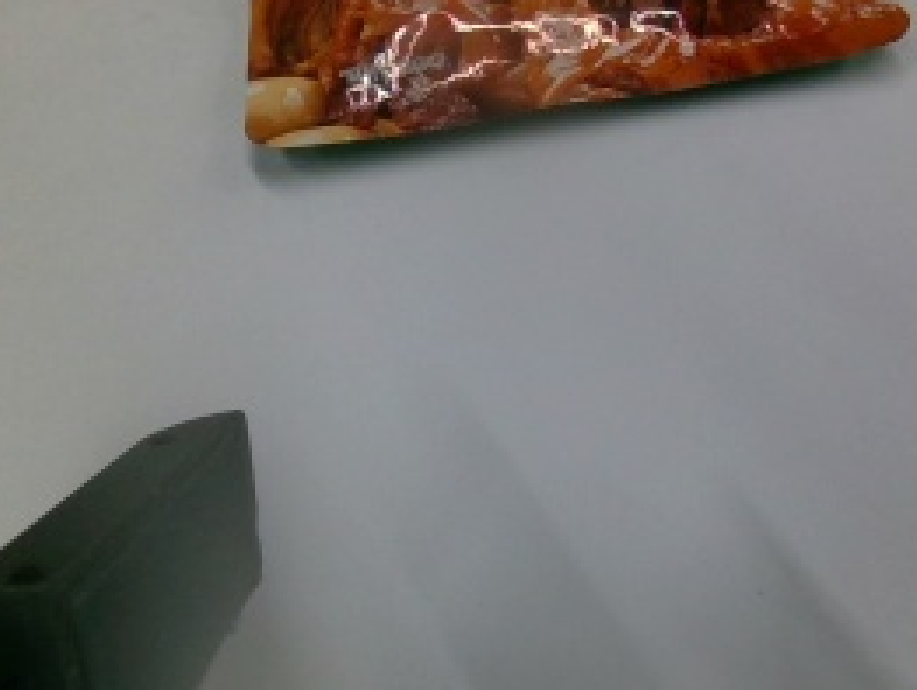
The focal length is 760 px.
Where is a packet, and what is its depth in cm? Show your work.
Location: (386, 54)
Endpoints: (250, 61), (827, 61)
Size in pixels = 827 − 250 = 577 px
Actual size ≈ 14.0 cm
Depth = focal length × actual size / size in pixels = 760 × 14.0 / 577 = 18.4 cm
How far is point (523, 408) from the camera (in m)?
0.15
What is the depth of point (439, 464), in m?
0.14
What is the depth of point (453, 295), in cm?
16.0
